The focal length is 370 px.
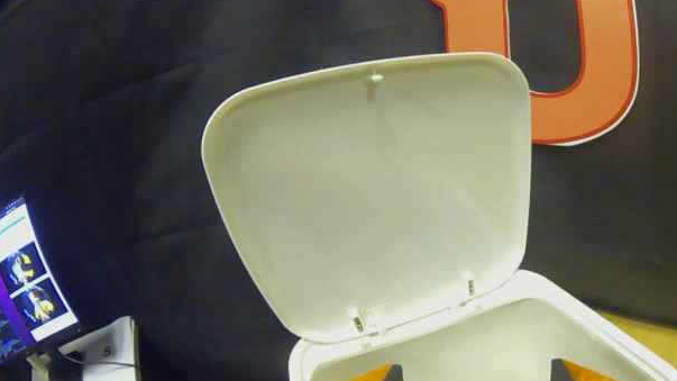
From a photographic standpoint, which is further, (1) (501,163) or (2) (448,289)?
(2) (448,289)

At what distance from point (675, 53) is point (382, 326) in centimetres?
43.0

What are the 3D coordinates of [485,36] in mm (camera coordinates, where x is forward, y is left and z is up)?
(443, -190, 256)

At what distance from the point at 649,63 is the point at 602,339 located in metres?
0.344

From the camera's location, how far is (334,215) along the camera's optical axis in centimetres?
21.4

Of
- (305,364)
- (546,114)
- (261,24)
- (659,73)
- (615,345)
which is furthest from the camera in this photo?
(261,24)

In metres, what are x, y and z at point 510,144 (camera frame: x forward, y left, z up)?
(0.214, -0.110, 0.036)

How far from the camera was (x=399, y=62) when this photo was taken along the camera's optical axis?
0.601 ft

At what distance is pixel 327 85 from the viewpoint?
18.3 cm

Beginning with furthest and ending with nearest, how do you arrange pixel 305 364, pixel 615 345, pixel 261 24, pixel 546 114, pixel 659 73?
pixel 261 24, pixel 546 114, pixel 659 73, pixel 305 364, pixel 615 345

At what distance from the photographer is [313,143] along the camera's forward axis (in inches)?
7.68

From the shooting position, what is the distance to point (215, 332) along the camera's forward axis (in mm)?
848

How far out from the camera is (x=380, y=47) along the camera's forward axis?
1.858ft

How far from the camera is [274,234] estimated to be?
0.213 m

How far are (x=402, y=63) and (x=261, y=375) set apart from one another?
0.970 m

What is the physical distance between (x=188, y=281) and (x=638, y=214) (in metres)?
0.930

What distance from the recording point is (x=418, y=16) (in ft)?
1.708

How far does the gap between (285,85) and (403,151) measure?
8.0 centimetres

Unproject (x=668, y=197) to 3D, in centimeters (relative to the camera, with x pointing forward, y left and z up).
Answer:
(28.7, -37.6, -0.3)

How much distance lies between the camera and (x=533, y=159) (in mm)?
444

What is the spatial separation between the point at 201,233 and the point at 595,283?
737 mm

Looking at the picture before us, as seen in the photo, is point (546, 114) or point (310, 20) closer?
point (546, 114)

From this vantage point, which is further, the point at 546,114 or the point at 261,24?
the point at 261,24
